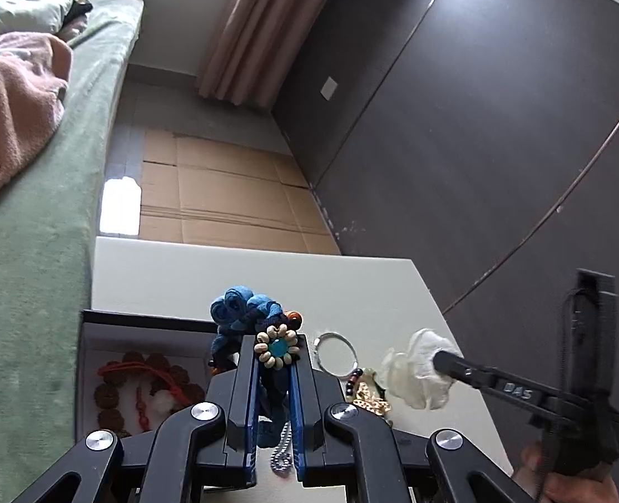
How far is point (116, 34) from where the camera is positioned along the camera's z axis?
0.660 m

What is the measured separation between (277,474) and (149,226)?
0.829 metres

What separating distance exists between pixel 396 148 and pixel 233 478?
1078 mm

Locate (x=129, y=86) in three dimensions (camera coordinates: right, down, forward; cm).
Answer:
(-83.5, -79.9, 133.5)

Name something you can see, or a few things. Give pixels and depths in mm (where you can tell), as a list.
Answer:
- box [146, 331]: 208 mm
- blue bracelet [246, 314]

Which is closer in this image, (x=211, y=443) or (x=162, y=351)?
(x=211, y=443)

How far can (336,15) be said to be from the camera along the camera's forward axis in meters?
1.312

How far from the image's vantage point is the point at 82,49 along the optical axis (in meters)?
0.529

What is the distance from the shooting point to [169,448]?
0.192 feet

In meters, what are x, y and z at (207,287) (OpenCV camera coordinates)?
(-0.096, 0.035, 0.315)

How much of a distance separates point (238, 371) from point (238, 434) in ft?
0.082

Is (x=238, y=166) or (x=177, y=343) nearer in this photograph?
(x=177, y=343)

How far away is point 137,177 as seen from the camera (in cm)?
99.4

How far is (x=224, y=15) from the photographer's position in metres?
1.258

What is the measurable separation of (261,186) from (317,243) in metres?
0.315

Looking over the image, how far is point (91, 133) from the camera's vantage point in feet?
1.263

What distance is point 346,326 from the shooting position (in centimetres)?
37.1

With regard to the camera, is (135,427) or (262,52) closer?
(135,427)
